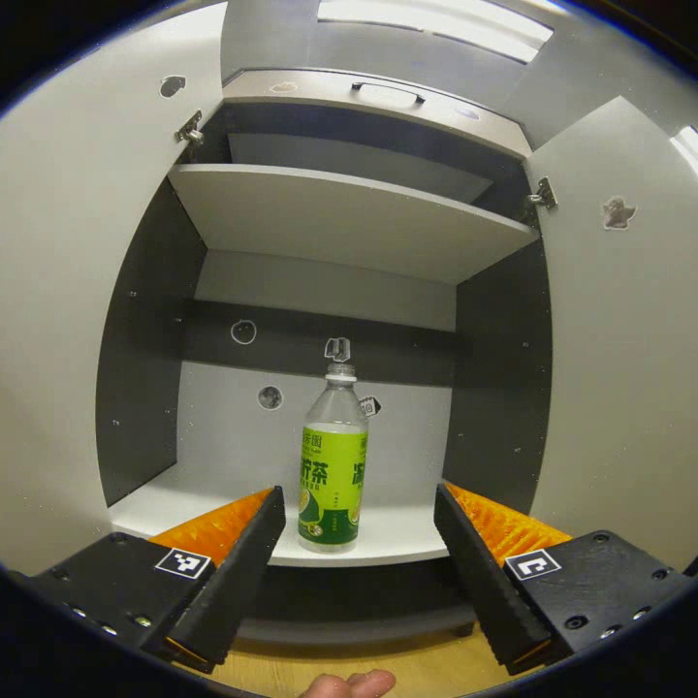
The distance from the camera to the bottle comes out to 10 inches.
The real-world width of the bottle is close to 2 inches.
